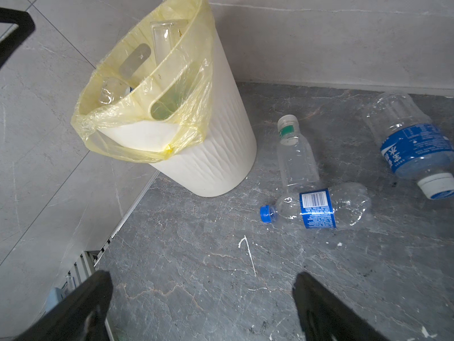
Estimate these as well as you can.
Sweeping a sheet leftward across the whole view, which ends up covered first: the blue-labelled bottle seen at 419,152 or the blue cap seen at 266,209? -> the blue-labelled bottle
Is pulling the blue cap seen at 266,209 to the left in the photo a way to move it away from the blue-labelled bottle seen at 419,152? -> yes
